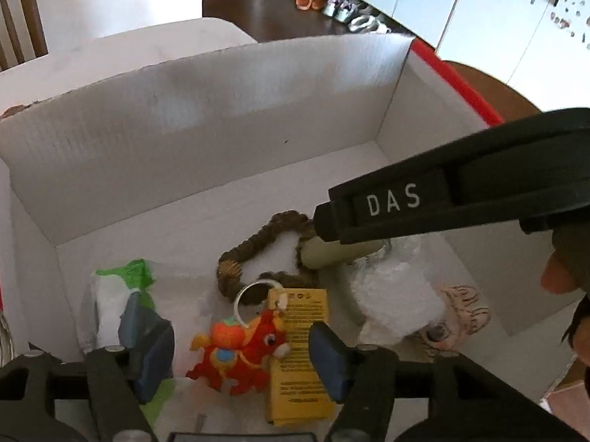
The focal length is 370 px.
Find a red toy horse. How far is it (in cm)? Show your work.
Pixel: (236, 350)
Edges: (186, 373), (286, 341)
Span in pixels = sqrt((286 - 186)^2 + (373 - 341)^2) = 105 px
True span ≈ 5.1 cm
Depth = focal length * true span / span in pixels = 370 * 5.1 / 105 = 18.0 cm
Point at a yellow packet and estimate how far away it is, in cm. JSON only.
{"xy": [296, 395], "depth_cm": 17.1}
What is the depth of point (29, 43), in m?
0.808
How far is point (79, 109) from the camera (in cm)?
17.0
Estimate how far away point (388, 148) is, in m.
0.294
